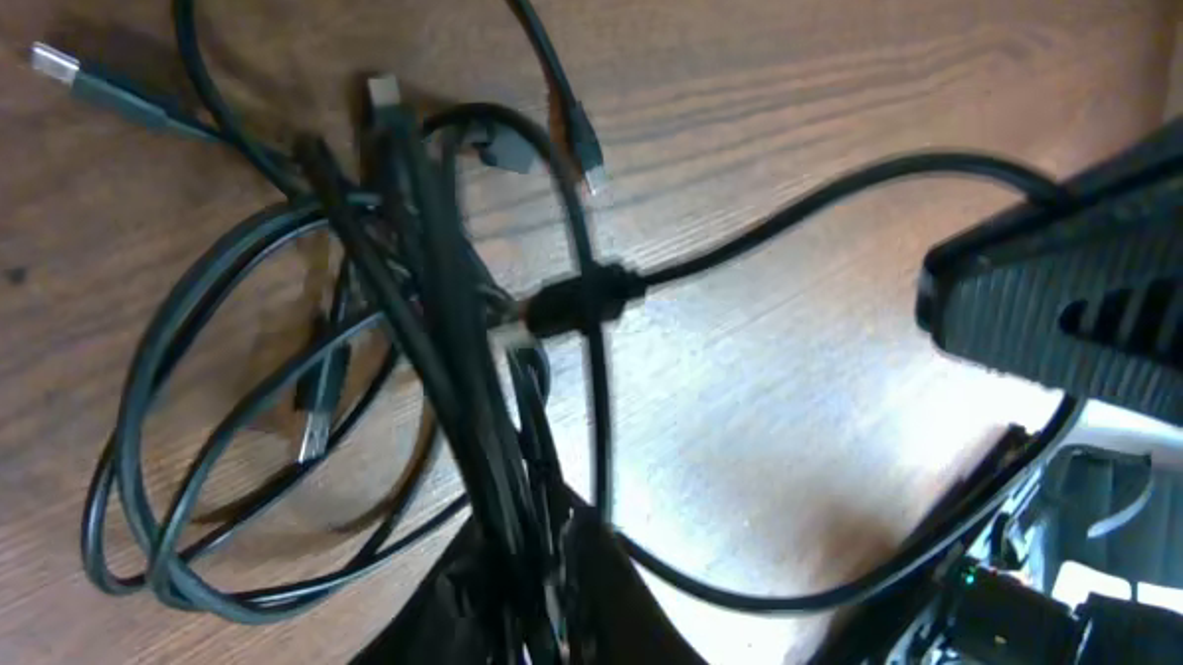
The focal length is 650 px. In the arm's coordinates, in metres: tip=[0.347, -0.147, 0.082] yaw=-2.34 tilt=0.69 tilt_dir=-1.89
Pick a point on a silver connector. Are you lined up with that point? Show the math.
Silver connector: at (56, 64)
Spot straight below the gripper: (339, 386)
Error right in the picture ≈ -0.053 m
Error up in the picture ≈ 0.074 m
Picture right, in the arm's axes = (cos(yaw), sin(yaw)) = (cos(-2.34), sin(-2.34)) = (-0.696, -0.718)
Picture up, in the arm's axes = (-sin(yaw), cos(yaw)) = (0.718, -0.696)
Move = error right × picture right + error up × picture up = -0.053 × (-0.696, -0.718) + 0.074 × (0.718, -0.696) = (0.090, -0.013) m
New position = tip + move = (0.347, -0.147) + (0.090, -0.013) = (0.437, -0.160) m
Distance to move = √(0.090² + (-0.013)²) = 0.091 m
Lined up (within 0.02 m)? 0.091 ≥ 0.02, so no
